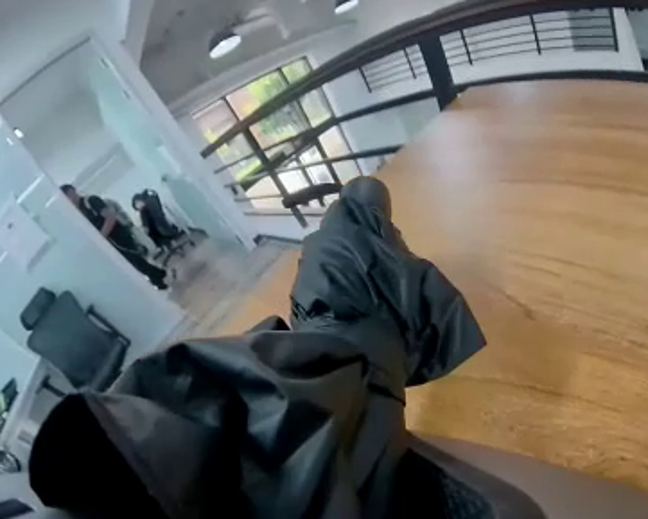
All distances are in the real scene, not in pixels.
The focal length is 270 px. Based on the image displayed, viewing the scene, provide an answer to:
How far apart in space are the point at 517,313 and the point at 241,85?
6327mm

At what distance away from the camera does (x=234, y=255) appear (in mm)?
2749

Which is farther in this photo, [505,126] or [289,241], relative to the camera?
[289,241]

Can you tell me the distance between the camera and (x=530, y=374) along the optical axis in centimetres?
13.0

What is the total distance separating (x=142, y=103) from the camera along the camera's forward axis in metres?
1.836

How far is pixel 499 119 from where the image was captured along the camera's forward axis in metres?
0.398

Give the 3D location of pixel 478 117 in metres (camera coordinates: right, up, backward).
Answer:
(0.279, 0.268, -0.438)

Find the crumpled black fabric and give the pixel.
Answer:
(334,376)

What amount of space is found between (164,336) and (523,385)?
2662mm

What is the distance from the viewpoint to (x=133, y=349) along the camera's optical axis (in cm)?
202.9

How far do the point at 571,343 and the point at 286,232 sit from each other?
2253mm

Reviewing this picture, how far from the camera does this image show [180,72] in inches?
157.19

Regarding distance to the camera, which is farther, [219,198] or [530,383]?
[219,198]

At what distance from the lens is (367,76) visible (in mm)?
6908

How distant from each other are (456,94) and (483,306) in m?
0.855

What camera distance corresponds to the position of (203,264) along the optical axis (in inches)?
120.47

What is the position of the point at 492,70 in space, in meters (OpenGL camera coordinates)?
(3.467, 4.078, -4.659)

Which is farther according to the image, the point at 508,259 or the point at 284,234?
the point at 284,234
